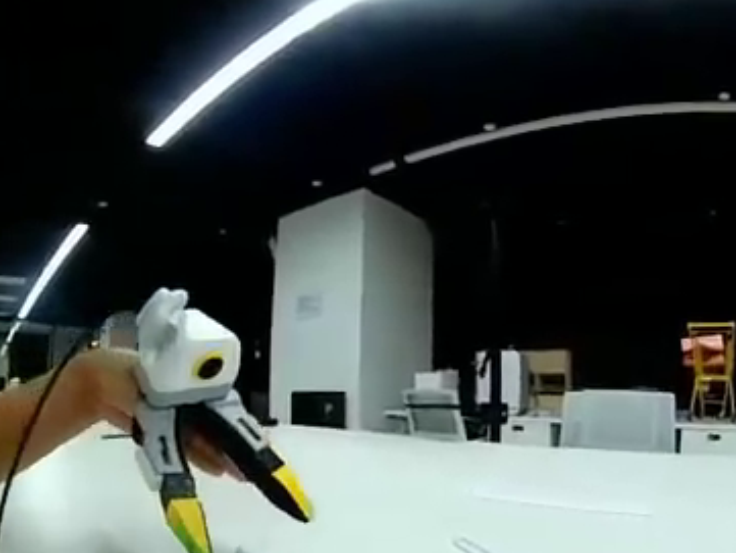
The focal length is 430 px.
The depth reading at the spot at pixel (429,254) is 12.9 ft.
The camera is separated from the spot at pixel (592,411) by 4.6 ft.
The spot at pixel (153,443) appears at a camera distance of 0.9 ft.
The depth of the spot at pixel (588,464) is 2.5 ft.
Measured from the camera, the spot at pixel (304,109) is 8.8 ft away.
